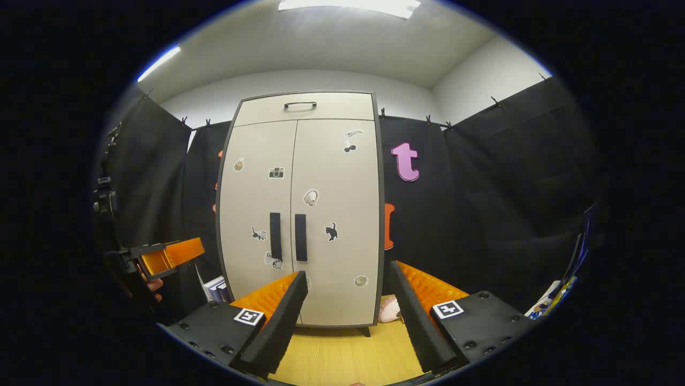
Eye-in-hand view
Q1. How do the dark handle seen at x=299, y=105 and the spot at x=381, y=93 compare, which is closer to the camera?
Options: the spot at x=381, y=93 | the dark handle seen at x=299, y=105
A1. the dark handle seen at x=299, y=105

